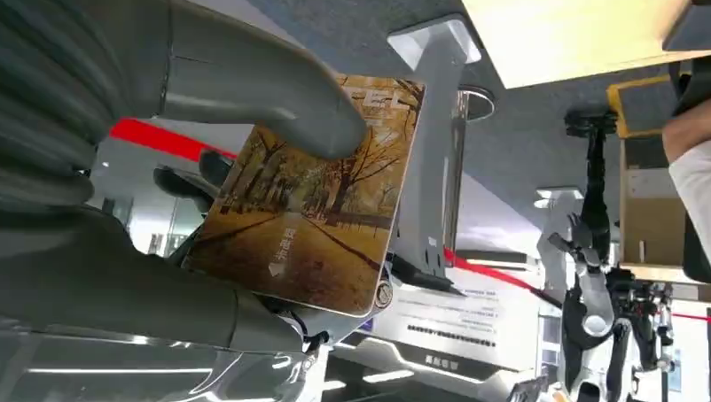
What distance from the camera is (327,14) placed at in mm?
1593

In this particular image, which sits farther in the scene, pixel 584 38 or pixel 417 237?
pixel 417 237

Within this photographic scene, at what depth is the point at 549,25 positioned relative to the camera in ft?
1.384

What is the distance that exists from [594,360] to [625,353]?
23.4 cm

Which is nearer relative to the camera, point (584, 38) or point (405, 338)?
point (584, 38)

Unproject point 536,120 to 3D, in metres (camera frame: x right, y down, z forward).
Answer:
(1.036, -0.458, 2.184)

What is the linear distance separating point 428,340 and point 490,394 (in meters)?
1.325

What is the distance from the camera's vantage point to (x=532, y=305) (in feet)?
20.390

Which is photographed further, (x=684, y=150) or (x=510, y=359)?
(x=510, y=359)

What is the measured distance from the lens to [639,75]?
65.46 inches

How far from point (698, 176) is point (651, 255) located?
1.664 m

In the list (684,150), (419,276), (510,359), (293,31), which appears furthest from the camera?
(510,359)

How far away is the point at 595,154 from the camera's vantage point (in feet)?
6.309

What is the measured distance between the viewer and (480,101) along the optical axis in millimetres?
2042

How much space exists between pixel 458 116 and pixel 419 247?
1.010 meters

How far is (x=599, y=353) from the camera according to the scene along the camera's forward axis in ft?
4.935

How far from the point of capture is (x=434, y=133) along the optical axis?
1.470 m

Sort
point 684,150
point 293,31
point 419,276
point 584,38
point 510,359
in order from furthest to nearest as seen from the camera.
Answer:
point 510,359 > point 293,31 > point 419,276 > point 684,150 > point 584,38

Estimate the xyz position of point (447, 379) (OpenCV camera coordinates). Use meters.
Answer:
(1.600, 3.123, 6.597)

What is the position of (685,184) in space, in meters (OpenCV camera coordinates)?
(0.617, -0.031, 0.705)

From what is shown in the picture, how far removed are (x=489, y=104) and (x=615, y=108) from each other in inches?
24.09

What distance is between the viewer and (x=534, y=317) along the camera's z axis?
6.181m

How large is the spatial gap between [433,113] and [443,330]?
6122 millimetres
